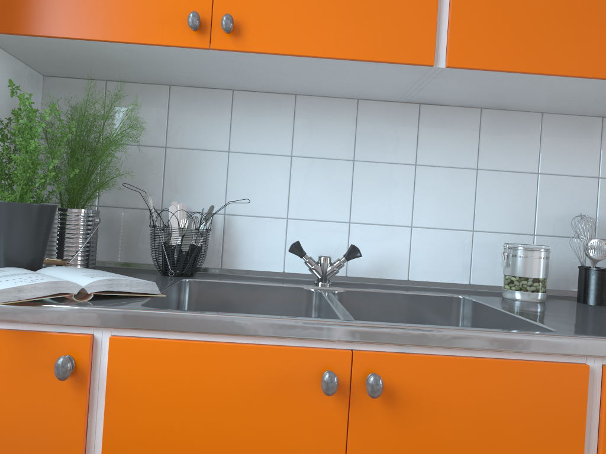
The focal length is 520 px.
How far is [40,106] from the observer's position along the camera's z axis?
153 centimetres

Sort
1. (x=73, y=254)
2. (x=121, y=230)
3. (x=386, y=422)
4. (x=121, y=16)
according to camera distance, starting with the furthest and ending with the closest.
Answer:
(x=121, y=230) > (x=73, y=254) > (x=121, y=16) > (x=386, y=422)

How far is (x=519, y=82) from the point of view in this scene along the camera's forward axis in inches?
51.1

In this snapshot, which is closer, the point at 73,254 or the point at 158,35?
the point at 158,35

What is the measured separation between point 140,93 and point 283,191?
1.68ft

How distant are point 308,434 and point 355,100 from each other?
3.30 ft

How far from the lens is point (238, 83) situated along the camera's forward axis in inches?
58.5

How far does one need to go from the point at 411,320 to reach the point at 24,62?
4.10 ft

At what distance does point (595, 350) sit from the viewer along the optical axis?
903 mm

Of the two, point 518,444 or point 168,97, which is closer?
point 518,444

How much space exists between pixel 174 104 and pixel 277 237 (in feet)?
1.64

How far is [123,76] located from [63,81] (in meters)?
0.20

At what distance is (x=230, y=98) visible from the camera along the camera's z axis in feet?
5.11

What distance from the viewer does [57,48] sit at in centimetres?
127

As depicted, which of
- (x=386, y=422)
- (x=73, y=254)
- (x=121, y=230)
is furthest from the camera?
(x=121, y=230)

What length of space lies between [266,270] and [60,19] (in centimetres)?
84

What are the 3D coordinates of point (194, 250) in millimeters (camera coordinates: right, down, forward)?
(-253, 80, 1430)

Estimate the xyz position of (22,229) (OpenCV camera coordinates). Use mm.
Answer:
(-542, 17, 1074)

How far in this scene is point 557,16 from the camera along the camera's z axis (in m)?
1.22

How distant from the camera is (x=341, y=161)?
1.57m

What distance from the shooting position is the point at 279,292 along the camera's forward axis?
1.39 metres

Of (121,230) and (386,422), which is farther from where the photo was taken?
(121,230)

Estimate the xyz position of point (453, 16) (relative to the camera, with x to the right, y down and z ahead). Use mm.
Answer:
(385, -474, 1213)
